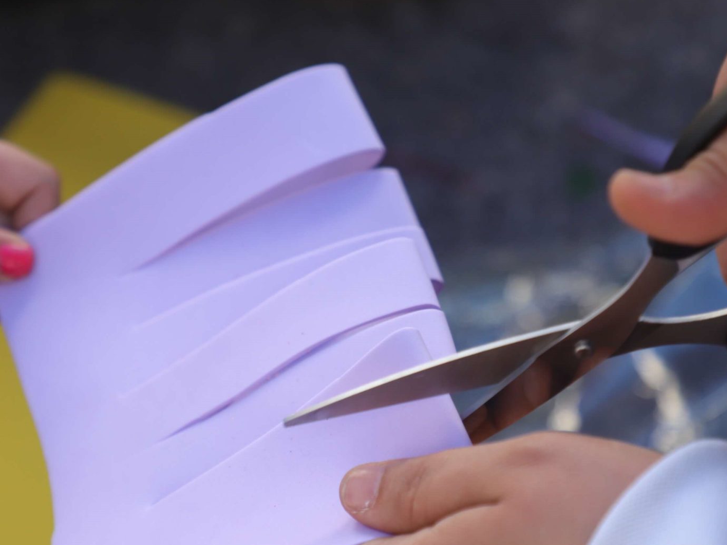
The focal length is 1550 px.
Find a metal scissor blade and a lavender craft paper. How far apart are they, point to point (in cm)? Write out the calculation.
Metal scissor blade: at (440, 377), depth ≈ 40.5 cm
Lavender craft paper: at (223, 347), depth ≈ 44.1 cm
Difference across the image ≈ 6.2 cm
Depth difference = 44.1 - 40.5 = 3.6 cm
Distance = √(difference across the image² + depth difference²) = √(6.2² + 3.6²) = 7.2 cm
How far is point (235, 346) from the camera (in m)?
0.439
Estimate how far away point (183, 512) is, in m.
0.416
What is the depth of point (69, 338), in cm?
47.1
